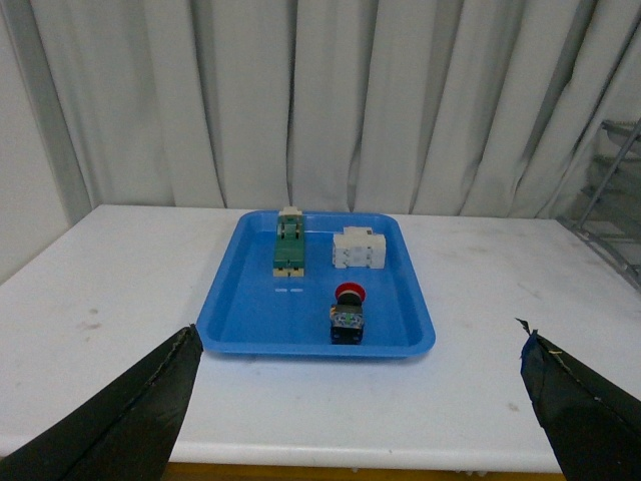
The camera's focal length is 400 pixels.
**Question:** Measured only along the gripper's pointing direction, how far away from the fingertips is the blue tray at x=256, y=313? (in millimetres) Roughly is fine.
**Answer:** 318mm

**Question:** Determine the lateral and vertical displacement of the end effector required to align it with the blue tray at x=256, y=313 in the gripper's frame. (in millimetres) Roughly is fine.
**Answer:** Left 88mm, down 256mm

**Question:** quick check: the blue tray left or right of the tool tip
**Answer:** Left

